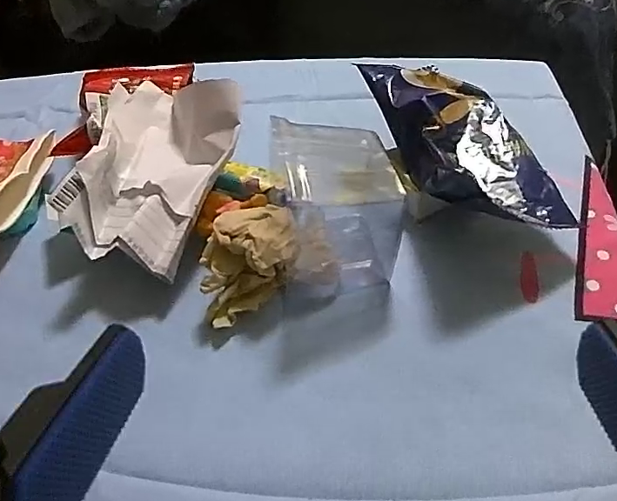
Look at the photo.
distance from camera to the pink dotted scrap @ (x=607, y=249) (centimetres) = 23
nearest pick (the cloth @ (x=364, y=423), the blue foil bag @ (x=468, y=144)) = cloth
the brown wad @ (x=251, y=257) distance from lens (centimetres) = 22
